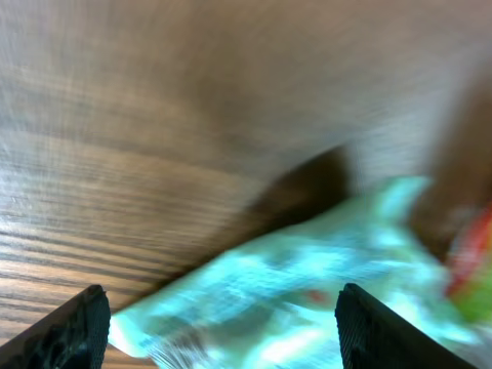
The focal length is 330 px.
Along the tool axis, the pale green packet near (241,317) sits beyond the tool tip by 24 millimetres.
Viewed through the wrist-mounted camera, the pale green packet near (241,317) is displaced vertically from the gripper's boresight by 32 millimetres down.
Compared with the fingertips, the pale green packet near (241,317) sits off to the side by 7 millimetres to the right.
